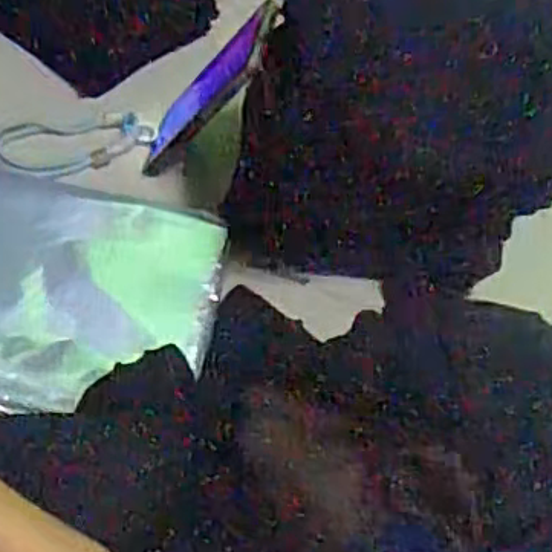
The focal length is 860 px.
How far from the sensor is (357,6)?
62.0 centimetres

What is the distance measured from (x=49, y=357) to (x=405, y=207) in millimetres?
309

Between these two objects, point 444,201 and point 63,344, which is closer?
point 63,344

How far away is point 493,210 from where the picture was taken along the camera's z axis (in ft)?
2.279

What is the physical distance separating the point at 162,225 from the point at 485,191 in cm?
25.8

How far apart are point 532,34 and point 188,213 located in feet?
0.966

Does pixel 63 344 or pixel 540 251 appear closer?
pixel 63 344

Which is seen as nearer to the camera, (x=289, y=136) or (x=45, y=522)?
(x=45, y=522)

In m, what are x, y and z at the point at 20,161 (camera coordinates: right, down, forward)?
(-0.227, -0.102, 0.754)

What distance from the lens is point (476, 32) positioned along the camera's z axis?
2.003 feet

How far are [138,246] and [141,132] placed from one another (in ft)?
0.393

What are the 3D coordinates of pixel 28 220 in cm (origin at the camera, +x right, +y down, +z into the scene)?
(-21.0, -4.7, 71.5)

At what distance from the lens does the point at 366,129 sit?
0.689 m

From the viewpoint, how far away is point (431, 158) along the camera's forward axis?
27.09 inches

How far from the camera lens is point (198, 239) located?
2.366 ft

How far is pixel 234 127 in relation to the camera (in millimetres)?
716

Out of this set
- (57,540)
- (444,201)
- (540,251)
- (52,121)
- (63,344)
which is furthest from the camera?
(540,251)

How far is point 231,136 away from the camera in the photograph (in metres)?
0.720

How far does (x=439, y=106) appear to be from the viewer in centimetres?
65.8

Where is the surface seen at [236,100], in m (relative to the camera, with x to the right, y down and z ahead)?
(-0.033, -0.140, 0.698)

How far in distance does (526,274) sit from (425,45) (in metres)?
0.384

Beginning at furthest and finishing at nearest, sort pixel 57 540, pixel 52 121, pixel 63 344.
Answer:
pixel 52 121 > pixel 63 344 > pixel 57 540

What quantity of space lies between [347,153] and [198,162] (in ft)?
0.420
